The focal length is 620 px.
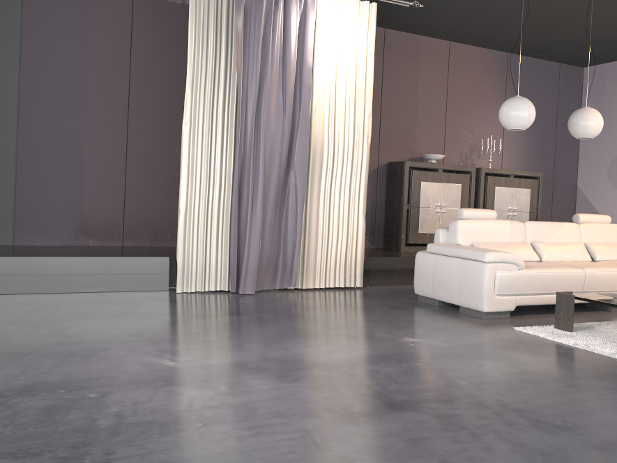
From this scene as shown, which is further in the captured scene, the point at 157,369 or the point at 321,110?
the point at 321,110

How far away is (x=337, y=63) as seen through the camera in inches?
234

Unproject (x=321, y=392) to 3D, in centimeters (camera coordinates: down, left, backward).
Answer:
(73, -6, -282)

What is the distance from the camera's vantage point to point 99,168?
614cm

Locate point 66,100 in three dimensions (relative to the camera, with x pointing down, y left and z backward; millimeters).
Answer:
(-1265, 2340, -5956)

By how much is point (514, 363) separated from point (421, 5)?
13.3ft

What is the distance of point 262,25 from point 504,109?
87.5 inches

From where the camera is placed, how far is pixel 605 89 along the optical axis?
8.67m

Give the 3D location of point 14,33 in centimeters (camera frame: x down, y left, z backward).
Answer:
(-185, 275, -573)

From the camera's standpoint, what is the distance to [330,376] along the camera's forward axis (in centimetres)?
307

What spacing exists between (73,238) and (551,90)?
22.0 feet

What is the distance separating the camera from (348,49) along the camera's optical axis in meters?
5.98

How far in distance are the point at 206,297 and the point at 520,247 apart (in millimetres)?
2840

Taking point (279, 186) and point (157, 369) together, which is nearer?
point (157, 369)

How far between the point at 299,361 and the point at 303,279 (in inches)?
102

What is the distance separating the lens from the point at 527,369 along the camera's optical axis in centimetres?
340

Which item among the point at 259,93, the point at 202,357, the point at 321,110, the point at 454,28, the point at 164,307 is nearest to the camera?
the point at 202,357

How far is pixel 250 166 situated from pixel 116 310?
5.62ft

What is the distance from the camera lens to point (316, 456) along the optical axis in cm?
212

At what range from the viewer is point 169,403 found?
2.58 metres

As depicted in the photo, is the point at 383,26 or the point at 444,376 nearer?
the point at 444,376

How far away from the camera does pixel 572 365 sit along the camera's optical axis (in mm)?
3535

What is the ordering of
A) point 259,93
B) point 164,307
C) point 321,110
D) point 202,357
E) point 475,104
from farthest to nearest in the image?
point 475,104 → point 321,110 → point 259,93 → point 164,307 → point 202,357
